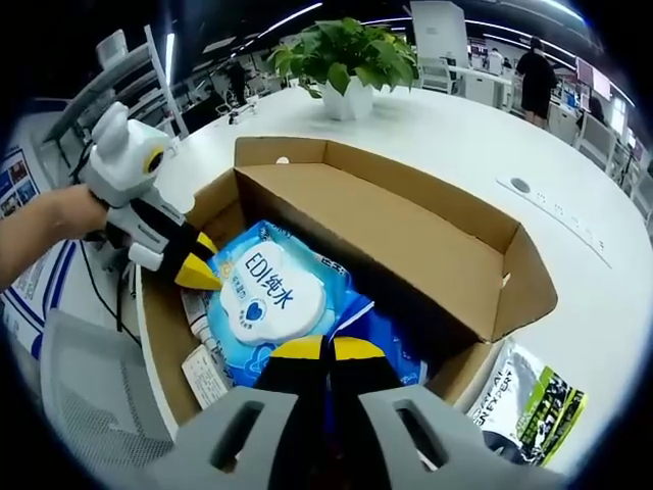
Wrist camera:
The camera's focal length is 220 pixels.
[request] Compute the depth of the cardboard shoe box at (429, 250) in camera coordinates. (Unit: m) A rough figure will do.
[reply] 0.14 m.
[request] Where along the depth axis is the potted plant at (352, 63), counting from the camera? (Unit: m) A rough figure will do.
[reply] Somewhere near 0.36 m.
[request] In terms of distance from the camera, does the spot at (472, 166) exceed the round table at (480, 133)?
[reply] no
